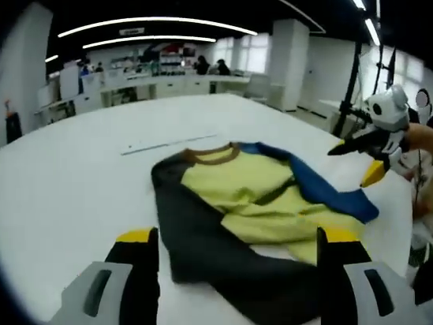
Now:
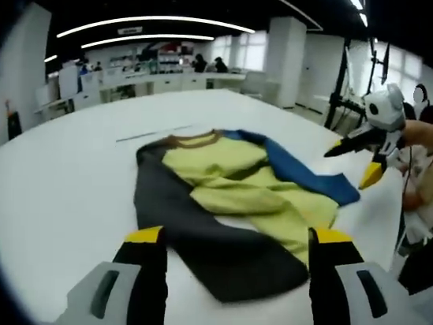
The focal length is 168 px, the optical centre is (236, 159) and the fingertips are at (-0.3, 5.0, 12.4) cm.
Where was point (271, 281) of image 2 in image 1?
[313, 306]
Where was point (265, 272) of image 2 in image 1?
[307, 299]
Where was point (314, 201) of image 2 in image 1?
[341, 223]
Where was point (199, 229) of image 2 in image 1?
[236, 261]
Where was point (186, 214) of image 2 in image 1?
[219, 245]
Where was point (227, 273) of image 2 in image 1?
[271, 305]
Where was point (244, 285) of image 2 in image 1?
[288, 314]
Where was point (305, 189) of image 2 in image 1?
[333, 211]
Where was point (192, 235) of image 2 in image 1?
[228, 268]
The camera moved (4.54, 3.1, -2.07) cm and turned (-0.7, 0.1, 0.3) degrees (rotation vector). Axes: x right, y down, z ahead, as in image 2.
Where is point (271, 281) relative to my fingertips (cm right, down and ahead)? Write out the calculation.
In image 1: (313, 306)
Lens distortion: too large to triangulate
Depth by eye ≈ 13.2 cm
Right of the camera ≈ 3.5 cm
Down from the camera ≈ 12.3 cm
From the fingertips = (right, down, depth) − fingertips = (3.5, 12.3, 13.2) − (-0.3, 5.0, 12.4) = (3.8, 7.3, 0.8) cm
Between the fingers? no
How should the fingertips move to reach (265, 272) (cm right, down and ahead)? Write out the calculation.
In image 1: (307, 299)
Lens distortion: too large to triangulate
Depth by eye ≈ 14.0 cm
Right of the camera ≈ 2.9 cm
Down from the camera ≈ 11.5 cm
From the fingertips = (right, down, depth) − fingertips = (2.9, 11.5, 14.0) − (-0.3, 5.0, 12.4) = (3.2, 6.5, 1.6) cm
Between the fingers? no
